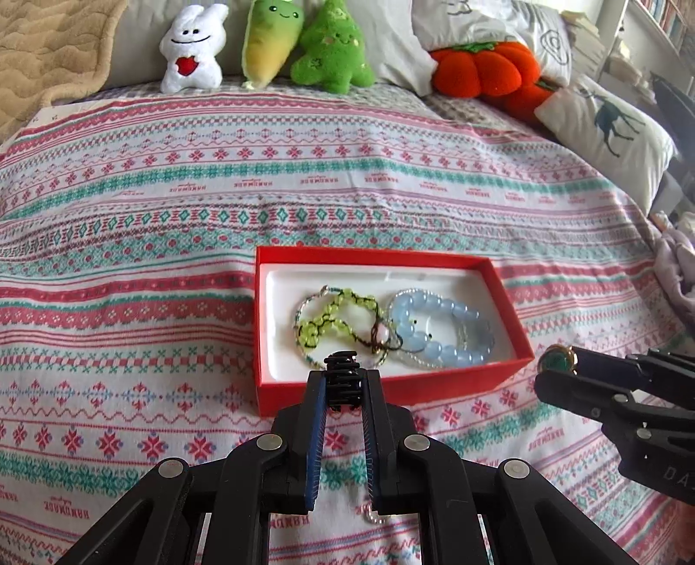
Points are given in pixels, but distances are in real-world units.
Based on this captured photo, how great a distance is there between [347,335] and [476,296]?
4.32 inches

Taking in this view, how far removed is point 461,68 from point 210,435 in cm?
83.5

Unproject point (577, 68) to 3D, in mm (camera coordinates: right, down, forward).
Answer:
(798, -773, 672)

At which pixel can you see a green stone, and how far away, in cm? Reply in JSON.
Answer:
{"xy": [558, 359], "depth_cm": 14.6}

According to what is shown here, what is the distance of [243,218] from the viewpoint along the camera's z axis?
26.6 cm

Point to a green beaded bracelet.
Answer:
(335, 320)

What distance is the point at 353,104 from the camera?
1.331 ft

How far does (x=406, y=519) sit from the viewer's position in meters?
0.160

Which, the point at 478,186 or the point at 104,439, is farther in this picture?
the point at 478,186

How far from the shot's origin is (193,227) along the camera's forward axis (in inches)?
9.44

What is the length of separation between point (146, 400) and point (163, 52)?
0.558 m

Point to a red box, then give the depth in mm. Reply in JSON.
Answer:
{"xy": [500, 287], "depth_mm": 227}

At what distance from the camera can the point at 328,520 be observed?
15.2cm

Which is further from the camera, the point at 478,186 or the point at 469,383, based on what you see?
the point at 478,186

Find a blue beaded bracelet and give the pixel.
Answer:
[435,326]

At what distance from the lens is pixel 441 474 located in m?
0.064

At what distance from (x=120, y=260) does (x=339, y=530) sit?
26.0 cm

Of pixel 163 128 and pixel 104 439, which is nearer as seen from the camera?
pixel 104 439

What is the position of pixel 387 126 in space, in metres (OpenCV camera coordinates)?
(0.053, -0.223, 0.388)

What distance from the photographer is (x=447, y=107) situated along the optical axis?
2.040 ft

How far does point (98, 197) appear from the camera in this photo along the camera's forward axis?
0.257 meters
